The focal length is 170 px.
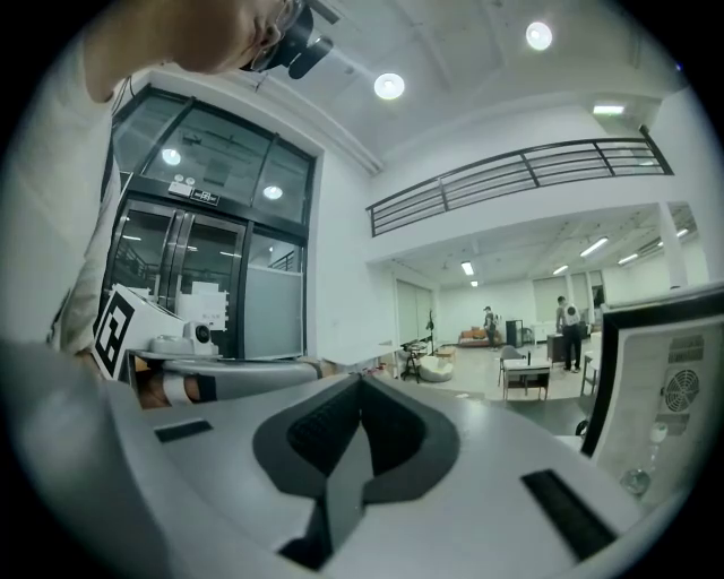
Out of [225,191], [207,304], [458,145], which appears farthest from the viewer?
[458,145]

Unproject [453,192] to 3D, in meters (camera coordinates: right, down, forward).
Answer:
(1.530, -1.710, 2.544)

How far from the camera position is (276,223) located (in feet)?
7.279

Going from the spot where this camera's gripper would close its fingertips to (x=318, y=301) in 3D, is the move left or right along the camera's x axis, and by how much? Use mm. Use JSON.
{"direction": "left", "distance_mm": 677}

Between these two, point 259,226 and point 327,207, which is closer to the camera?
point 259,226

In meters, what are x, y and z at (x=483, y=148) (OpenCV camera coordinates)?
(2.162, -2.600, 2.186)

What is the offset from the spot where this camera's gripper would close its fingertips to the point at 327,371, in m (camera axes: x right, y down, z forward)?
(-0.470, 0.964, 1.869)

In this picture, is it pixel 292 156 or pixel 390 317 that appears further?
pixel 390 317

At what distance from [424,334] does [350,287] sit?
406.9cm

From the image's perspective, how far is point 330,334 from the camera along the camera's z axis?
2503 millimetres

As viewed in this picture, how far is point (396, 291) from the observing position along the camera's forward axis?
4.282 metres

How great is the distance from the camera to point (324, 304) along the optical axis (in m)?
2.475

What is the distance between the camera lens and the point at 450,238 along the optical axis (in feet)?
7.751

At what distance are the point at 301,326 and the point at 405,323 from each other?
3.122 m

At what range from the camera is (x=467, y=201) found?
7.852ft

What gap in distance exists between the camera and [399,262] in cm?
435.5

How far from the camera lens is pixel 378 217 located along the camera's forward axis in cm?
346.3

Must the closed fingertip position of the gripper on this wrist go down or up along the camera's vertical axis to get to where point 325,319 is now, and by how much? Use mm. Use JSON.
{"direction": "down", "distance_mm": 381}

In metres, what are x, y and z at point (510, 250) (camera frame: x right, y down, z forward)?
(3.200, -0.879, 3.024)

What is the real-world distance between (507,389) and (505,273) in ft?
15.023

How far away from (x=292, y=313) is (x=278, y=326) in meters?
0.277

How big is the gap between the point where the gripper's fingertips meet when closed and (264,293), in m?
2.412

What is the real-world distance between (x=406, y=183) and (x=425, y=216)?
3.274 feet

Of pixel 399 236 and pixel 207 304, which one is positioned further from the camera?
pixel 399 236

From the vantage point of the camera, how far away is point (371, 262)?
3.397 m

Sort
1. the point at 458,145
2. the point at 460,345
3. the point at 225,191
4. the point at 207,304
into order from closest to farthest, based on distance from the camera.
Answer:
the point at 207,304, the point at 225,191, the point at 458,145, the point at 460,345

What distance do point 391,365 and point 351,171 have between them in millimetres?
4126
